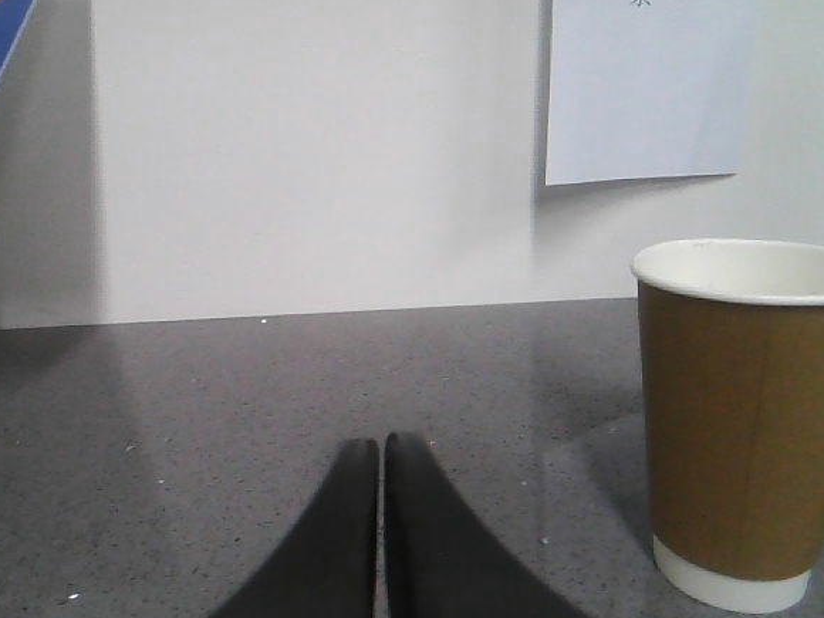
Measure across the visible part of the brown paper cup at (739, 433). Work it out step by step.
Physical span ≈ 14.6 cm
Edges: (739, 240), (739, 611)
Apparent span = 611 - 240 = 371 px
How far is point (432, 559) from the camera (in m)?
0.08
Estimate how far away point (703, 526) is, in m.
0.27
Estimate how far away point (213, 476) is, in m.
0.38
